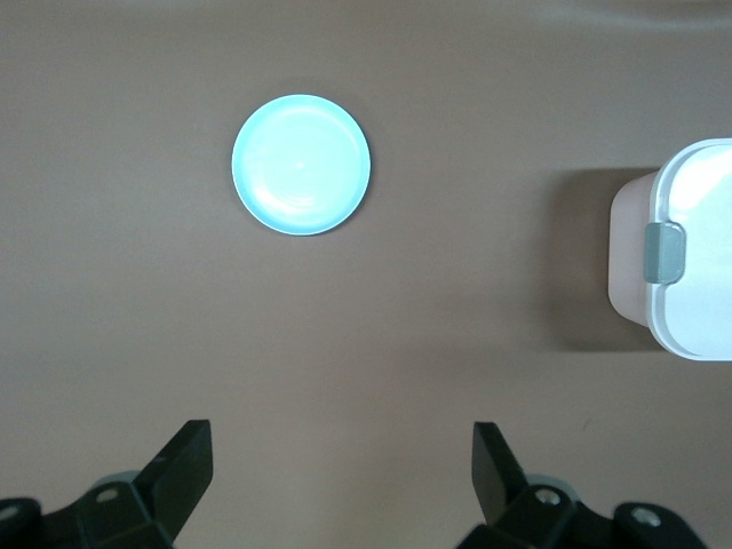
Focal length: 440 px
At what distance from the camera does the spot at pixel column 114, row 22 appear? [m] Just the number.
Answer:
0.593
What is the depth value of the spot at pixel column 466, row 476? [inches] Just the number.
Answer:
25.5
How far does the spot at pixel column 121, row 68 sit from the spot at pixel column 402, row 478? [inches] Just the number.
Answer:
27.5
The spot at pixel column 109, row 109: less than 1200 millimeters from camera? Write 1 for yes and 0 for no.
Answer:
1
